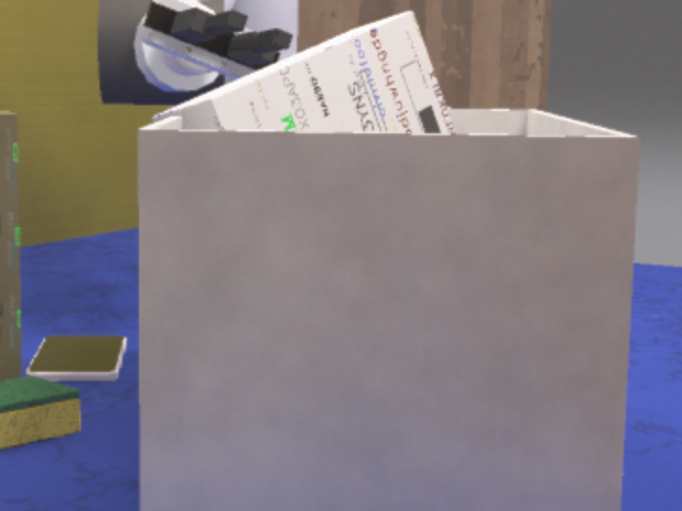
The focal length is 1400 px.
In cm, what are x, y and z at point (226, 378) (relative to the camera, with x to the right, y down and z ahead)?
(-6.1, 6.6, 74.7)

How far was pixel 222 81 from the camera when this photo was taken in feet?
4.32

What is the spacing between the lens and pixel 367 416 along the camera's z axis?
751 mm

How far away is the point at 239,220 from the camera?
2.412ft

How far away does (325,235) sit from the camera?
2.417 feet

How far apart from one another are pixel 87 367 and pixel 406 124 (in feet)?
1.11

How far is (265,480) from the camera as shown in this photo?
75.5 cm

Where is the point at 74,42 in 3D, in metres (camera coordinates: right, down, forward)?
(-0.369, -0.295, 1.939)

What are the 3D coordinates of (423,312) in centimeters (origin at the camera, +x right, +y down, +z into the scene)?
(4.4, 3.0, 74.3)

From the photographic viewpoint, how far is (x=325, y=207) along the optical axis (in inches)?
28.92

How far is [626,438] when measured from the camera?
3.205 feet

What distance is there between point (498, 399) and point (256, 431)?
0.429 ft

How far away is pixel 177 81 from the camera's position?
1286 mm

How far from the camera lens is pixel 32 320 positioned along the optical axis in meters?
1.36

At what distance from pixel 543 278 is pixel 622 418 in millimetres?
87
